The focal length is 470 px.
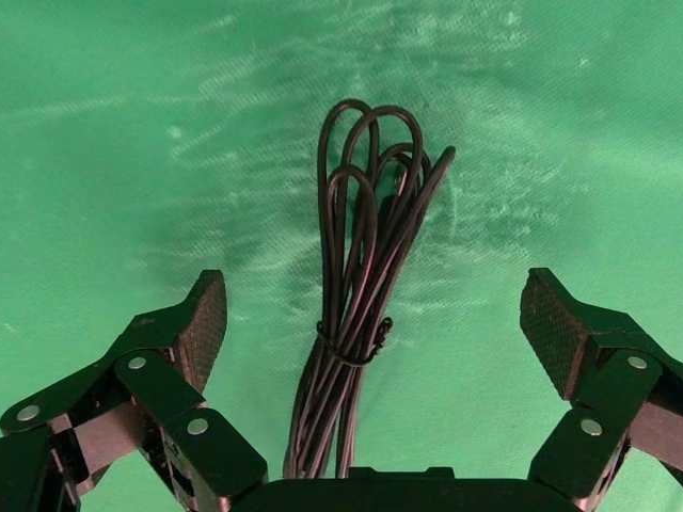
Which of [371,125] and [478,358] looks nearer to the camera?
[371,125]

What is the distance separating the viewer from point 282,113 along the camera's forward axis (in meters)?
0.146

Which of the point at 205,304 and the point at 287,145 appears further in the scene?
the point at 287,145

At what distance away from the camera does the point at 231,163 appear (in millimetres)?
149

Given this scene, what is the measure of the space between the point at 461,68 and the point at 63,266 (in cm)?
14.4

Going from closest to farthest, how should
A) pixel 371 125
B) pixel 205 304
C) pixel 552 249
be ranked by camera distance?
pixel 205 304 < pixel 371 125 < pixel 552 249

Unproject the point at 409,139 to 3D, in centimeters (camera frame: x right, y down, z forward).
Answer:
(2.2, -3.8, 15.2)

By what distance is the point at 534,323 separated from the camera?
0.460 feet

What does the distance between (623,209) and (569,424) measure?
4.62 inches

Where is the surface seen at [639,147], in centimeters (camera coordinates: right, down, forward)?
(10.5, -3.8, 16.2)

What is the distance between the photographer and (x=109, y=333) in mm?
160

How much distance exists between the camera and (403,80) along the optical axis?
14.7cm

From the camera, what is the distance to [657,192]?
0.548ft

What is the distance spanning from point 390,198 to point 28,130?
4.42 inches

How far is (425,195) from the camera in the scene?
15.0cm

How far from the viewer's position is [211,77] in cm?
14.1

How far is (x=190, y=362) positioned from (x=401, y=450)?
0.109m

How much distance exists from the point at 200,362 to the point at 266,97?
0.267ft

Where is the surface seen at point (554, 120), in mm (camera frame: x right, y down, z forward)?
(72, -46, 156)

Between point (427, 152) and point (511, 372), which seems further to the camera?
point (511, 372)

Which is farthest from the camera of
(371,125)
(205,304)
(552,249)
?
(552,249)

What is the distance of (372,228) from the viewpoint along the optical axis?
0.150 metres

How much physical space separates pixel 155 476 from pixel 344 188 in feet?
0.431
